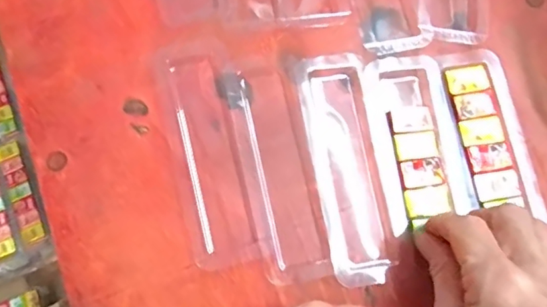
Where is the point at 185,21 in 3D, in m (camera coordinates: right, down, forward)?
(-0.056, -0.084, 0.310)

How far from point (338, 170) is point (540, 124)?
13.1 centimetres

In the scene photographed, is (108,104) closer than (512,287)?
No

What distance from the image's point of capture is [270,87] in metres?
0.306

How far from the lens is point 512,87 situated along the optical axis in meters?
0.310

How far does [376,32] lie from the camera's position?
0.311 metres

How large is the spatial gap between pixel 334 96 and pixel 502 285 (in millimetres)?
146

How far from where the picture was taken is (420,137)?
29.7 centimetres

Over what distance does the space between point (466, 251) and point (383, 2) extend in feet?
0.564

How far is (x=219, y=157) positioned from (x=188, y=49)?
0.071 meters

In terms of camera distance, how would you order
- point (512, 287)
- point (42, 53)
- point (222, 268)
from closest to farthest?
point (512, 287) < point (222, 268) < point (42, 53)

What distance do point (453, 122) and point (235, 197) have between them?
14.0 centimetres

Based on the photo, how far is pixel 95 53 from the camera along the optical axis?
1.012 ft

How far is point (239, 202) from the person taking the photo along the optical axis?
11.41 inches

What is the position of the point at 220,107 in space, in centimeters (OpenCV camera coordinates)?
(-3.3, -2.8, 30.3)

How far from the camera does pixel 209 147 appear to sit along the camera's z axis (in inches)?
11.70

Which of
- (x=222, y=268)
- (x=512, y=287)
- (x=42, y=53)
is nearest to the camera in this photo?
(x=512, y=287)

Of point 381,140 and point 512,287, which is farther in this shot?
point 381,140

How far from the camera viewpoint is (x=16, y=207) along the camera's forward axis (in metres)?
0.566

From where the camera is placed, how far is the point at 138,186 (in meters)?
0.292

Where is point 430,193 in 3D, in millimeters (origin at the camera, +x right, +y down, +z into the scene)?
(92, 24, 289)

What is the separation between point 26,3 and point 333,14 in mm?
197

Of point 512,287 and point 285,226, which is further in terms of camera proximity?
point 285,226
